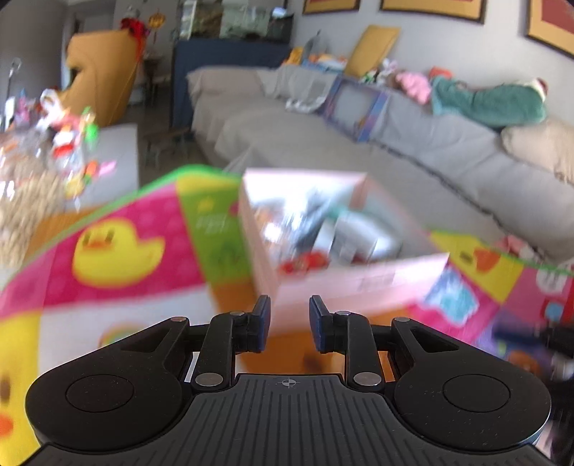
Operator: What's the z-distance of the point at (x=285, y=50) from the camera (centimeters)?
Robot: about 191.4 cm
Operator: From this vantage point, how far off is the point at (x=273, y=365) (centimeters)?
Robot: about 21.0 cm
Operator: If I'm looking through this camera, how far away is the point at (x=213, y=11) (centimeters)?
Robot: about 158.7 cm
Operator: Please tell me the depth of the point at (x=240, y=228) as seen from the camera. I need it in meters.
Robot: about 0.355 m
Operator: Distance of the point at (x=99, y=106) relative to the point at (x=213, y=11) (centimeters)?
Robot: about 121.6 cm
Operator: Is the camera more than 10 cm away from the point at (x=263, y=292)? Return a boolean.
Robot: true
